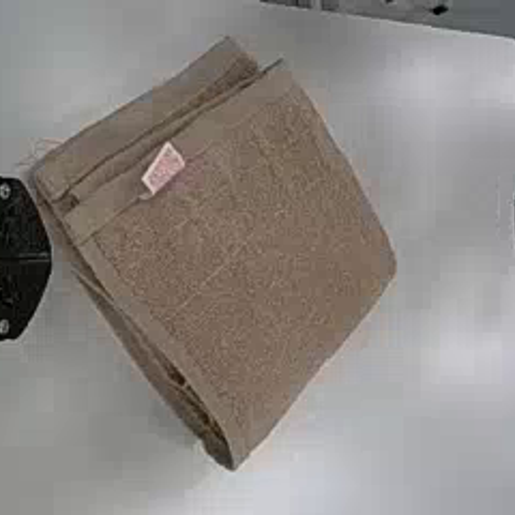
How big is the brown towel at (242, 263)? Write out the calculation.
Actual size: about 20.0 cm
Opposite edges: (135, 101), (314, 370)
Size in the image = sqrt((314 - 135)^2 + (370 - 101)^2) = 323 px
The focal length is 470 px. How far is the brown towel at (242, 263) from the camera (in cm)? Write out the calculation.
Depth = focal length * actual size / size in the image = 470 * 20.0 / 323 = 29.1 cm
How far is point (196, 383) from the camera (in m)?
0.249
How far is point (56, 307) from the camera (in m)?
0.235
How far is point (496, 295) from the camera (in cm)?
54.2
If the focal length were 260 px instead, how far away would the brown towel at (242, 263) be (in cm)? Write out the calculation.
Depth = focal length * actual size / size in the image = 260 * 20.0 / 323 = 16.1 cm
